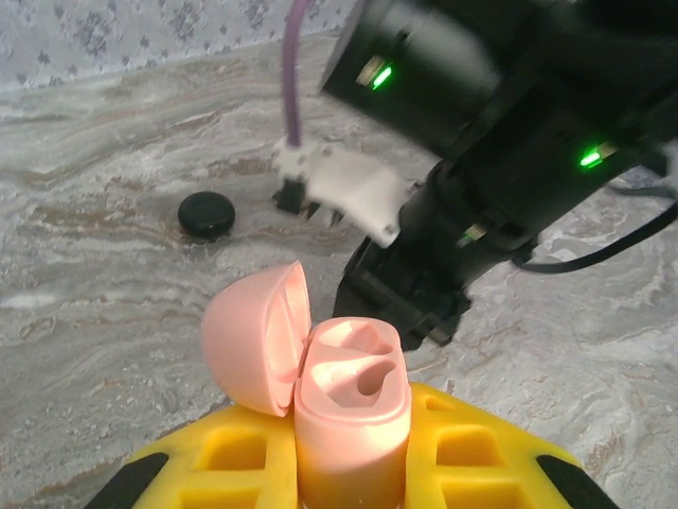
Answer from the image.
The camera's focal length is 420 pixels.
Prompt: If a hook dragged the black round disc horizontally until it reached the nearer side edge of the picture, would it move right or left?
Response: left

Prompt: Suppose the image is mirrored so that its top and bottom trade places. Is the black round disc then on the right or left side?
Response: left

